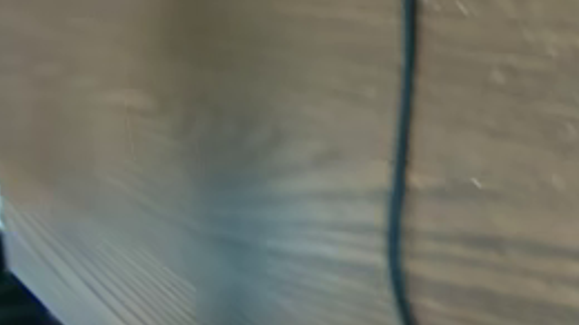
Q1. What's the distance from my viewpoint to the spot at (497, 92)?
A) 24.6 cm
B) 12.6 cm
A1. A) 24.6 cm

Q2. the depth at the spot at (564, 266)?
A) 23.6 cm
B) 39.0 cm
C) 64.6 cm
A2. A) 23.6 cm

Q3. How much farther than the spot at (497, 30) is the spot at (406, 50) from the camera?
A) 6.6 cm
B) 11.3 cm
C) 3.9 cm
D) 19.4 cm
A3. C) 3.9 cm

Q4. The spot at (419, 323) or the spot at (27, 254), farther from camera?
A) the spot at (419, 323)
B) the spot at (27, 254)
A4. B) the spot at (27, 254)

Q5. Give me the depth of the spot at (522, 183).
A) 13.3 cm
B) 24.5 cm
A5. B) 24.5 cm

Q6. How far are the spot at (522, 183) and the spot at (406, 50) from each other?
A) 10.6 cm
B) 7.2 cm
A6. B) 7.2 cm

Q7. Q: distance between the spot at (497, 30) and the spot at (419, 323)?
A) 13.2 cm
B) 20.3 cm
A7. A) 13.2 cm

